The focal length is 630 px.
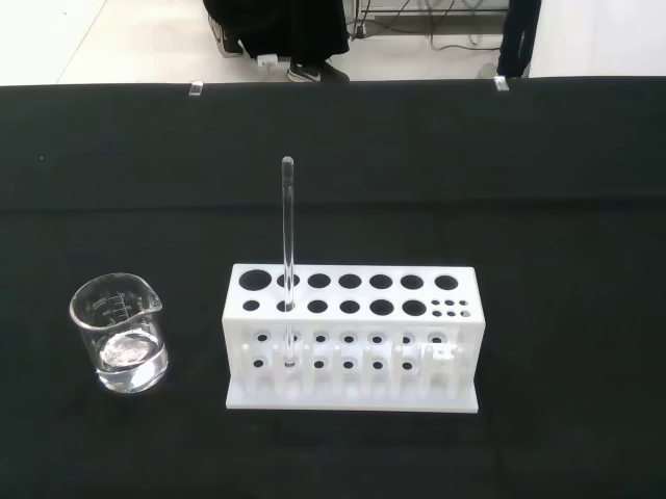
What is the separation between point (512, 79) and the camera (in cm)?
107.2

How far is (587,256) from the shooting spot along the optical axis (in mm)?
743

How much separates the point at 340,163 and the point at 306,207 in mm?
109

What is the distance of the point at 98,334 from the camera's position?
21.02 inches

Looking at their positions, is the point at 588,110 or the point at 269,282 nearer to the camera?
the point at 269,282

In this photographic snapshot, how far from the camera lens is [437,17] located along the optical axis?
9.474 ft

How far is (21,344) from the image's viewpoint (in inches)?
25.30

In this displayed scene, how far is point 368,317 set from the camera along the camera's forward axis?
0.548 metres

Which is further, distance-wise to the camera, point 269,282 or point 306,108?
point 306,108

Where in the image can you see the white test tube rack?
(352, 338)

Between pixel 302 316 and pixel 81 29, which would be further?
pixel 81 29

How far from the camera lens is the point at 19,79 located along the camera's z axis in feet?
7.691

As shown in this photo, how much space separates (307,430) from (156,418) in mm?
138

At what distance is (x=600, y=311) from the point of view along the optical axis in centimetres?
67.9

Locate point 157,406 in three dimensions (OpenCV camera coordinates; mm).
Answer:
(-164, 145, 588)

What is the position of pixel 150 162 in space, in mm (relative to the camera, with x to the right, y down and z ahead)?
(-257, -121, 884)

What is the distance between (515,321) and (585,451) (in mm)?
153

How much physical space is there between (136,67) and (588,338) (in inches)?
87.90
